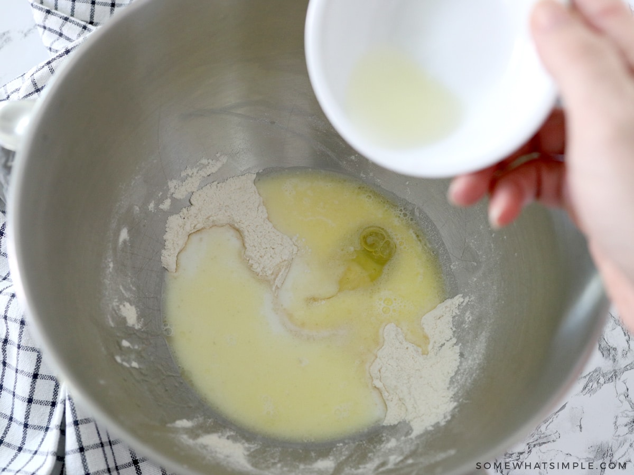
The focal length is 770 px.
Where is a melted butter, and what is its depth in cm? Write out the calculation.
Location: (306, 317)
Edge pixels: (211, 405), (397, 207)
Apparent span = √((397 - 211)² + (405 - 207)²) = 272 px
True span ≈ 11.7 cm
Depth = focal length · true span / apparent span = 770 · 11.7 / 272 = 33.1 cm
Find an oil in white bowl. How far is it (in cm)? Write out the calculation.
Location: (399, 101)
Edge pixels: (351, 75), (454, 129)
Apparent span = √((454 - 351)² + (129 - 75)²) = 116 px
True span ≈ 3.8 cm
Depth = focal length · true span / apparent span = 770 · 3.8 / 116 = 25.2 cm
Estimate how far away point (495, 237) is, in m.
0.330
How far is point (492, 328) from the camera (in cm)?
31.7
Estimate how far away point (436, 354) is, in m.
0.325
